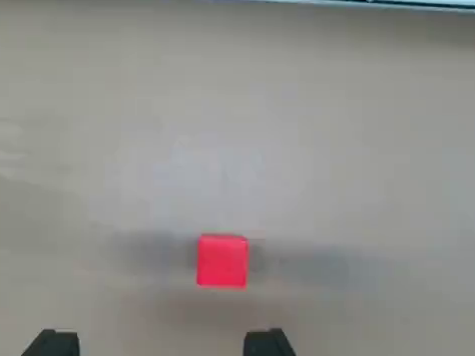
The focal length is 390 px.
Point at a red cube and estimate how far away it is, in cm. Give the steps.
Position in the image: (222, 261)
Edge pixels: (222, 288), (224, 235)
Apparent size = sqrt((224 - 222)^2 + (288 - 235)^2) = 53 px
True size ≈ 5.3 cm
Distance = focal length * true size / apparent size = 390 * 5.3 / 53 = 39.0 cm
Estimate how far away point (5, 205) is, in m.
0.509
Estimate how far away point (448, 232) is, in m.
0.476
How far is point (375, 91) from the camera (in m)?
0.477
